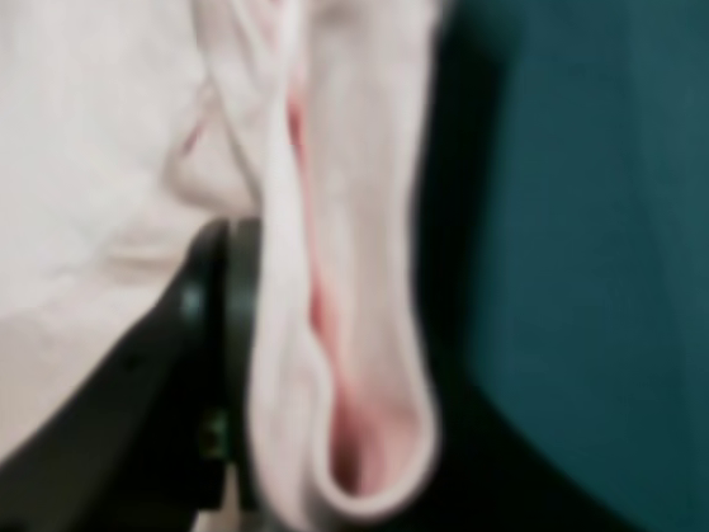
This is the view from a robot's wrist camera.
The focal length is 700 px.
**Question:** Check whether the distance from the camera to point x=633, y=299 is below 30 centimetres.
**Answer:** Yes.

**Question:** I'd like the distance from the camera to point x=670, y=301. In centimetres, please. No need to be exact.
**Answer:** 12 centimetres.

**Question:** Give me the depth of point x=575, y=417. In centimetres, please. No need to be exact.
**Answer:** 12 centimetres.

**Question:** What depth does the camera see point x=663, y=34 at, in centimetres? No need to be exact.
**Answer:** 11 centimetres.

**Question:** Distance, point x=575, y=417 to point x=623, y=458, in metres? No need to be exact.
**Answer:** 0.01 metres.

